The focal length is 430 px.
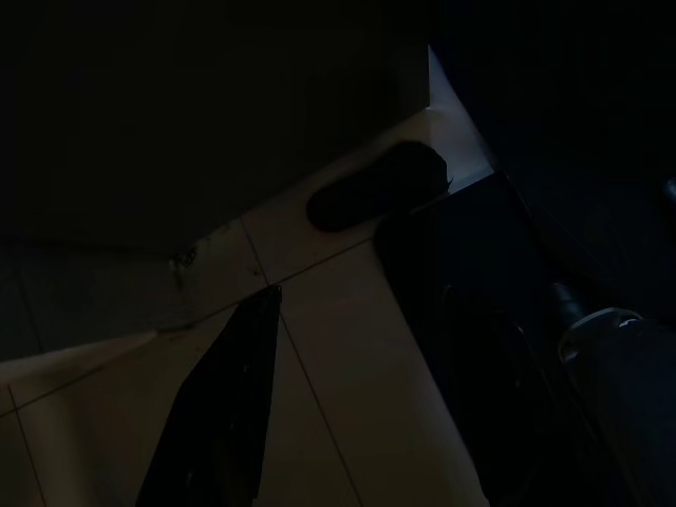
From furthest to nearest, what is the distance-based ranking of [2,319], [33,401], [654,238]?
[33,401]
[654,238]
[2,319]

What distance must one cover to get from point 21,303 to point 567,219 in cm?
68.1

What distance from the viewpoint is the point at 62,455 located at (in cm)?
82.7

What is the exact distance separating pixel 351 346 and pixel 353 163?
0.926 ft

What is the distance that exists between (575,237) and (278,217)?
1.434ft

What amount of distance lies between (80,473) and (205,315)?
16.64 inches

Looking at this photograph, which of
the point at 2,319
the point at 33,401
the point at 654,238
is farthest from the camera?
the point at 33,401

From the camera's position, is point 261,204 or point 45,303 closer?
point 45,303

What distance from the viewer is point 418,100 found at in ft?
1.951

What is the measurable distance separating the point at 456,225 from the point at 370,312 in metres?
0.182

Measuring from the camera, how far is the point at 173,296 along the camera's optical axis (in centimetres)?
71.4

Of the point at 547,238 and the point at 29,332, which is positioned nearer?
the point at 29,332

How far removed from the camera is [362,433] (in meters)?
0.654

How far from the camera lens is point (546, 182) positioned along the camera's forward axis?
597 mm

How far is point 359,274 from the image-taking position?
660 mm

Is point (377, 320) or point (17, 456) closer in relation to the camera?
point (377, 320)

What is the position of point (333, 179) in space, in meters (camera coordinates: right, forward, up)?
(-0.012, 0.667, 0.118)

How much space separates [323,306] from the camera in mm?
674

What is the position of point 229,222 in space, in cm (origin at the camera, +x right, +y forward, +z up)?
(-18.5, 71.6, 5.4)

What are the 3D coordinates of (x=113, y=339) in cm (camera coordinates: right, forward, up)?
(-30.3, 57.1, -11.3)

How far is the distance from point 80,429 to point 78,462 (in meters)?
0.064

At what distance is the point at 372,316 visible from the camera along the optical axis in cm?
65.4

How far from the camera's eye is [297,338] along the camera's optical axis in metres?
0.684
